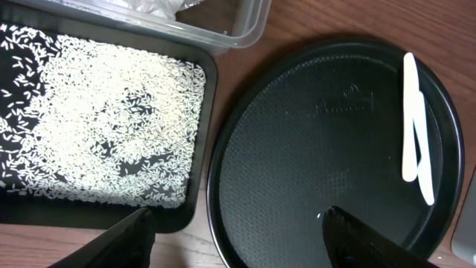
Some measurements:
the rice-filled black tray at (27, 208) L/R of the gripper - Left.
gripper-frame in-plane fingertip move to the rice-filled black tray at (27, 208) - Left: 8.3 inches; down: 3.9 inches.
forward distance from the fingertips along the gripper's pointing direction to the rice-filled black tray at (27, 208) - 4.3 inches.
